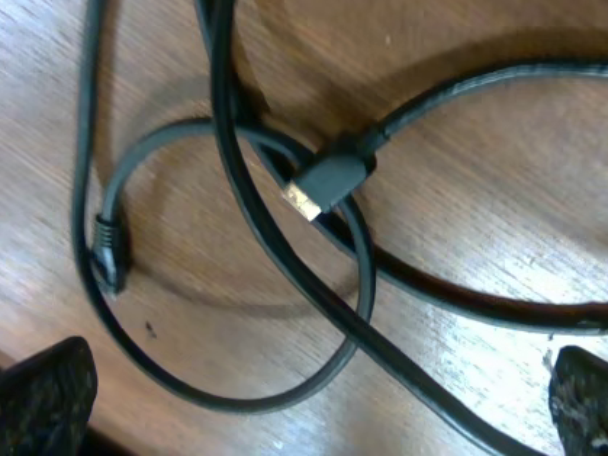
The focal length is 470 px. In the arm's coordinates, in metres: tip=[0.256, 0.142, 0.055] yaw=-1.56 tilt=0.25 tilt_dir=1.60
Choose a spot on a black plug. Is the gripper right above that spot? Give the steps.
Black plug: pixel (341, 166)
Spot straight below the gripper: (379, 215)
Gap right in the image ≈ -0.009 m
Gap up in the image ≈ 0.022 m
Image right, in the arm's axes = (cos(yaw), sin(yaw)) = (cos(-1.56), sin(-1.56)) = (0.011, -1.000)
Image up, in the arm's axes = (-sin(yaw), cos(yaw)) = (1.000, 0.011)
Move = gap right × image right + gap up × image up = -0.009 × (0.011, -1.000) + 0.022 × (1.000, 0.011) = (0.022, 0.009) m
New position = tip + move = (0.256, 0.142) + (0.022, 0.009) = (0.278, 0.151) m
Distance to move = √(0.022² + 0.009²) = 0.024 m
Lined up (within 0.02 m)? 0.024 ≥ 0.02, so no
